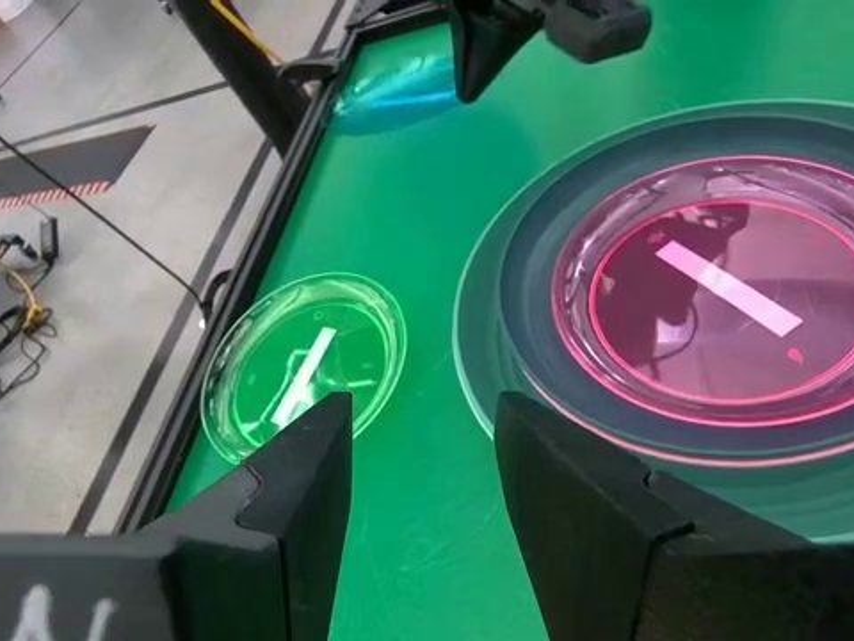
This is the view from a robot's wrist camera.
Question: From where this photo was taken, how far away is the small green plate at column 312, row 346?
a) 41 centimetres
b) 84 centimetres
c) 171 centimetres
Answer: a

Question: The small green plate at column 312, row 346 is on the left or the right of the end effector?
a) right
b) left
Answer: b

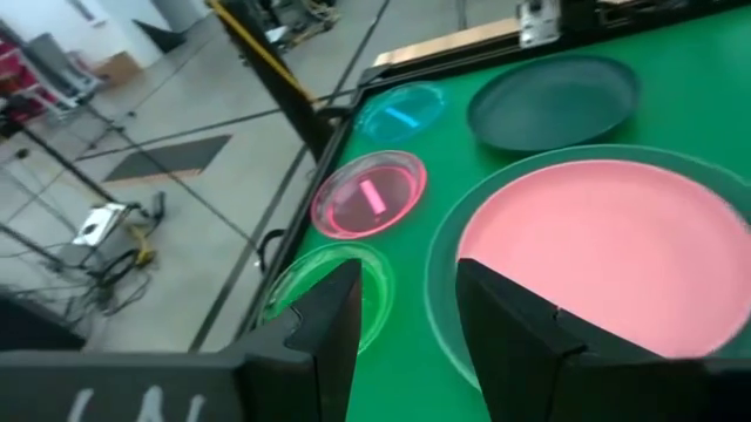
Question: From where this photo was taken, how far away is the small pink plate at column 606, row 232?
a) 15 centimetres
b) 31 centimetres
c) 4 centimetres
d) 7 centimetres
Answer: b

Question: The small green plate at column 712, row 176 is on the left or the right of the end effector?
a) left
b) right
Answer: b

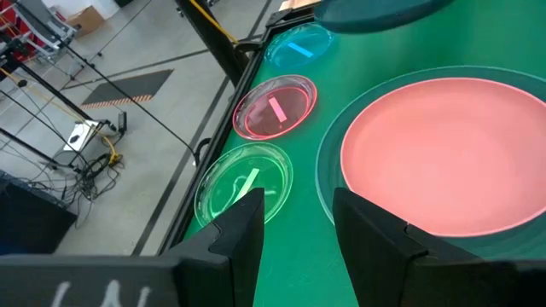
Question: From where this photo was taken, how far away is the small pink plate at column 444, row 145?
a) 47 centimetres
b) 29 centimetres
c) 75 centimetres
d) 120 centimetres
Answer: b

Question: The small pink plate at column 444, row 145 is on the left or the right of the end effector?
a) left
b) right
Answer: b

